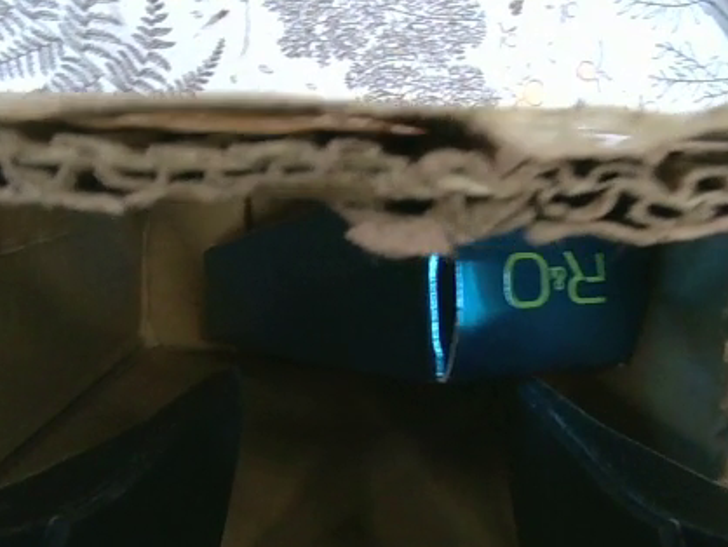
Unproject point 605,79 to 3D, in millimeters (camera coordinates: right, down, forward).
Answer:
(106, -85, 299)

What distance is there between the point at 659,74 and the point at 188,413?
26.7 centimetres

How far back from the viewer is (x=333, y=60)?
301 mm

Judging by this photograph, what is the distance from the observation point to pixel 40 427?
0.21 m

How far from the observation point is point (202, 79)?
0.30 m

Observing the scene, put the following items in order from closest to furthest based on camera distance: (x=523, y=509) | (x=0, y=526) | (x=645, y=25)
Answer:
1. (x=0, y=526)
2. (x=523, y=509)
3. (x=645, y=25)

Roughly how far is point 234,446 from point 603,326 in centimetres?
8.0

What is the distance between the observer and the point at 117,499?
0.260 ft

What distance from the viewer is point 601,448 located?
0.10 metres

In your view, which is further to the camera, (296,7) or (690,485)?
(296,7)

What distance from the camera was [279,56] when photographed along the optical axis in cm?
30.1

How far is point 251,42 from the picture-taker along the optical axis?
30.1cm

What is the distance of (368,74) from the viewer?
302 mm

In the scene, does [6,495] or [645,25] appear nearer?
[6,495]

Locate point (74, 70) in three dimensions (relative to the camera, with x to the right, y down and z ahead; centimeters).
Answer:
(-12.7, -8.9, 30.4)

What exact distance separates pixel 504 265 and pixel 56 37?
25.5 cm

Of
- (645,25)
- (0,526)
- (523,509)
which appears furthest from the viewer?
(645,25)

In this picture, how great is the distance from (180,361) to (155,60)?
132mm

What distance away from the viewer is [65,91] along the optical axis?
0.31 m

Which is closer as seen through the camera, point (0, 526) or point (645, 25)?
point (0, 526)

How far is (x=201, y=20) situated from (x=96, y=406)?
0.17 meters

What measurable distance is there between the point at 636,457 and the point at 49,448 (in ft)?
0.57

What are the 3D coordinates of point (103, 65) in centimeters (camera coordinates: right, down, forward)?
(-11.4, -9.1, 30.4)
